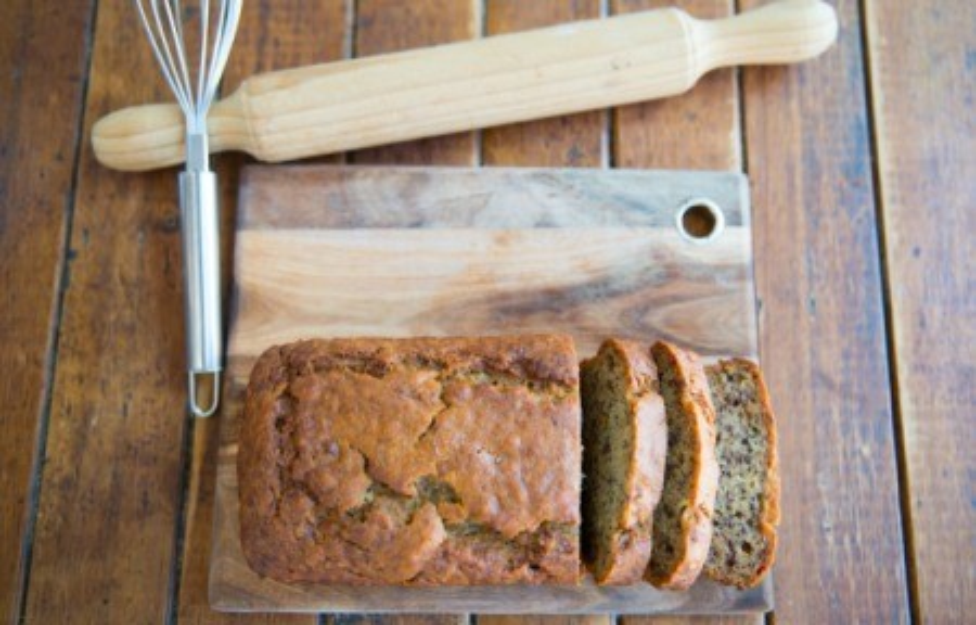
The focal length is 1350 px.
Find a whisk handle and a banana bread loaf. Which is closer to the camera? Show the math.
Whisk handle: at (202, 283), depth ≈ 71.4 cm
Banana bread loaf: at (413, 463), depth ≈ 61.7 cm
Depths: 61.7 < 71.4
Closer to the camera: banana bread loaf
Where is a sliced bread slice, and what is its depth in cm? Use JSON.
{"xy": [684, 472], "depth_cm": 63.2}
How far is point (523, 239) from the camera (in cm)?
73.7
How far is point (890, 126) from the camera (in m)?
0.775
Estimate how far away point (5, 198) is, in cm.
75.7
